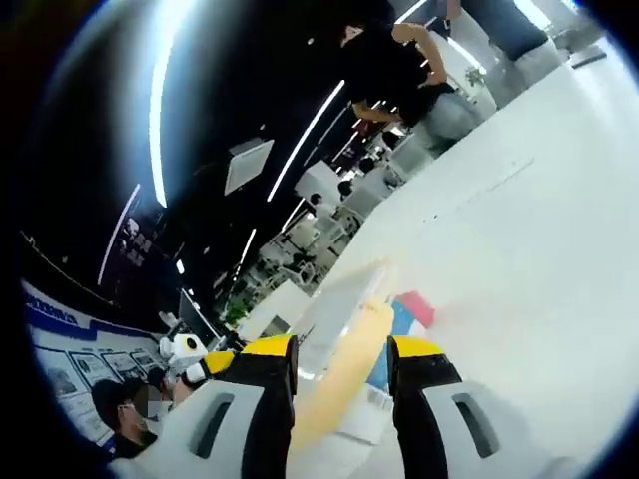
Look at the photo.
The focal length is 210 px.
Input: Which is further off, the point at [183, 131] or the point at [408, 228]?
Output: point at [183, 131]
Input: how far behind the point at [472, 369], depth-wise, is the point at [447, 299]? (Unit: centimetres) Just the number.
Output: 9.7
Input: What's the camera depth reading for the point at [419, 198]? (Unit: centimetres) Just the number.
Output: 63.7
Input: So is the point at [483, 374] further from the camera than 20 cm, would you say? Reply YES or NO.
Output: NO
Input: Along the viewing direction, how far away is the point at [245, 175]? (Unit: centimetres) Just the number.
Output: 338.8
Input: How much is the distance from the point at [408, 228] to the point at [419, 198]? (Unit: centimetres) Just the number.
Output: 17.6
